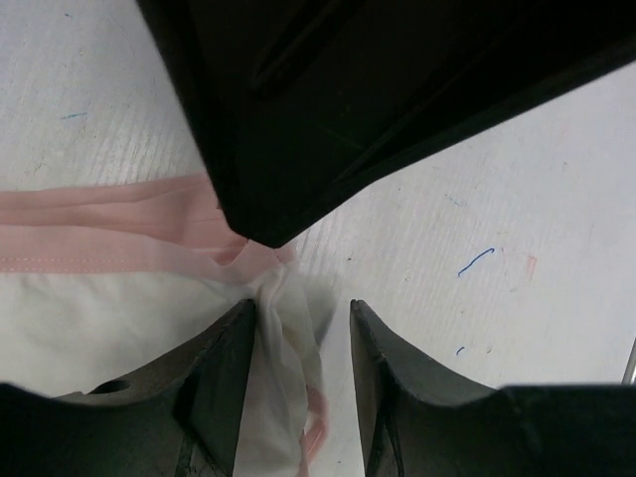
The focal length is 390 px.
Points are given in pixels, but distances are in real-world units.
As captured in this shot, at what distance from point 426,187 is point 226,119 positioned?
0.416 feet

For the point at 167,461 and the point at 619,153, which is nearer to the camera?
the point at 167,461

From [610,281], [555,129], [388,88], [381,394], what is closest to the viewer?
[388,88]

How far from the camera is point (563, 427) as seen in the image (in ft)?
0.105

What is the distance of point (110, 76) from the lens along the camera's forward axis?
12.7 centimetres

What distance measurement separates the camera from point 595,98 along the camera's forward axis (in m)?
0.203

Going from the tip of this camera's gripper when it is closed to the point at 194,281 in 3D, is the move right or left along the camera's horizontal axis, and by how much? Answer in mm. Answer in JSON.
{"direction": "left", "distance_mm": 40}

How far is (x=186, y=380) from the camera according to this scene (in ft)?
0.247

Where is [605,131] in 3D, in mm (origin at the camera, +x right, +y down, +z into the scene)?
(153, -60, 208)

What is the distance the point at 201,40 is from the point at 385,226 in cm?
12.5

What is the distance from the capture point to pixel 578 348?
217mm

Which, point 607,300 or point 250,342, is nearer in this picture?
point 250,342

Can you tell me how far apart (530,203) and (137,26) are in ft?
0.614

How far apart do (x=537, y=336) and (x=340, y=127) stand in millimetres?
193

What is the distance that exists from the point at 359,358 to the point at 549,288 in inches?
5.55

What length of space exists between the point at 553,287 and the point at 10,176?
24.2cm

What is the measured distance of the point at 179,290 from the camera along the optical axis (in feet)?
0.462

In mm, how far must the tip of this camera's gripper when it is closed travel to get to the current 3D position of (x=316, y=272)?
17

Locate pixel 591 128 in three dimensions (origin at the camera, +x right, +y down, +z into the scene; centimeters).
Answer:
(14.3, -6.0, 20.4)

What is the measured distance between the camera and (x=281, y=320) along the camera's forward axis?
0.152 m

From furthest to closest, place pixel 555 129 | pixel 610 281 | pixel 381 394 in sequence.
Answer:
pixel 610 281 → pixel 555 129 → pixel 381 394

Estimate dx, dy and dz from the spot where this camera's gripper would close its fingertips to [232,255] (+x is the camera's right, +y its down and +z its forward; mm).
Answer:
(-26, -19, -4)

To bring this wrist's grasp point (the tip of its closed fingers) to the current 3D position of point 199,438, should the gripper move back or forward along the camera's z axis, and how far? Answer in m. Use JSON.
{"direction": "back", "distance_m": 0.071}

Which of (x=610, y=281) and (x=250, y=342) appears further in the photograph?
(x=610, y=281)

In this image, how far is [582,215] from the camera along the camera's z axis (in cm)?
20.8

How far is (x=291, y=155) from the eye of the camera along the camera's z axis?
0.227ft

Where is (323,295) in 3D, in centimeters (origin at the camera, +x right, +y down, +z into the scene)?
(0.0, 2.2, 16.2)
